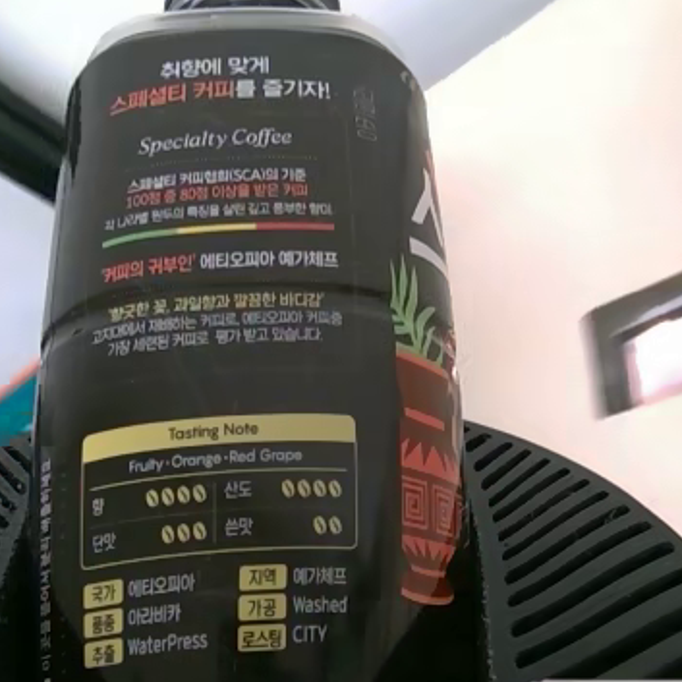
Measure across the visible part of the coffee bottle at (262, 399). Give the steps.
True size: about 5.4 cm
Opposite edges: (39, 399), (458, 399)
Size in the image = 458 - 39 = 419 px
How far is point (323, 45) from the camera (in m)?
0.102
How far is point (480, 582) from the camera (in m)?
0.087
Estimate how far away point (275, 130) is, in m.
0.097
